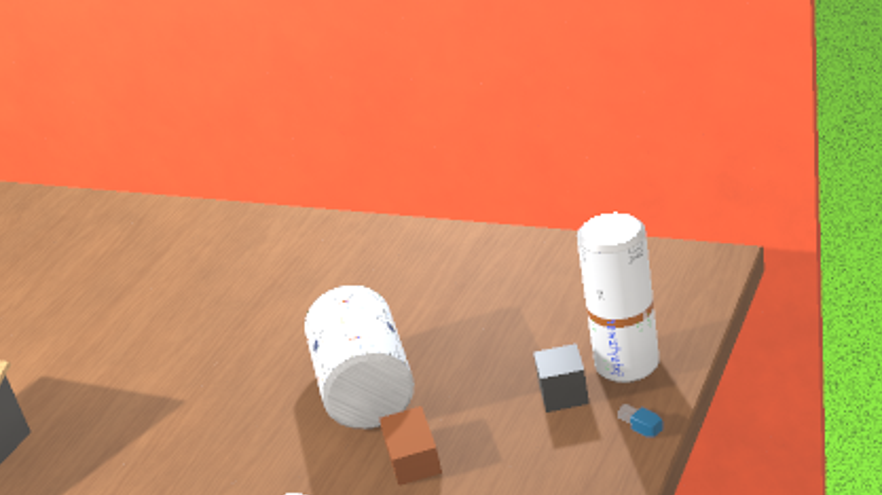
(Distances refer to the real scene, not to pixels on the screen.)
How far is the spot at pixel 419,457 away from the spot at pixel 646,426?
6.9 inches.
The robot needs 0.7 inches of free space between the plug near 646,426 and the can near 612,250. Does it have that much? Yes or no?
Yes.
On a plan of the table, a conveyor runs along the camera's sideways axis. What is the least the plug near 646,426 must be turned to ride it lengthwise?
47 deg.
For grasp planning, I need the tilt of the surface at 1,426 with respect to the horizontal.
90 deg.
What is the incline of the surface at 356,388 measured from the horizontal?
90 deg.
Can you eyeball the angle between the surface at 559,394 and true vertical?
0 deg.
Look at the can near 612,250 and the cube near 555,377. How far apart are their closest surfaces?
0.5 inches.
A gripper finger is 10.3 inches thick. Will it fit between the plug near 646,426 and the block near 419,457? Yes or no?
No.
